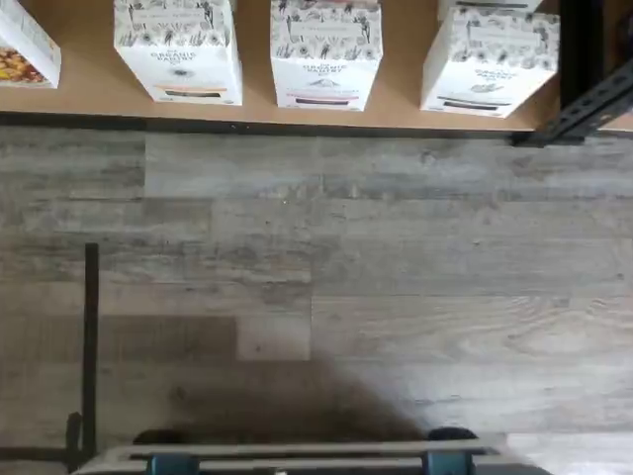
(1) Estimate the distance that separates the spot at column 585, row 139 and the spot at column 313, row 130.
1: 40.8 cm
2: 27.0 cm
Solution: 1
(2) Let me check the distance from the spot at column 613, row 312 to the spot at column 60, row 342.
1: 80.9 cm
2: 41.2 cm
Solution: 1
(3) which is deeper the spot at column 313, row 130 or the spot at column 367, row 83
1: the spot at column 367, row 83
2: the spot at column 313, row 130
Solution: 2
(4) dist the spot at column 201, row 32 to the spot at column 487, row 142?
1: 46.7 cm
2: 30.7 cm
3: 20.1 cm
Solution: 1
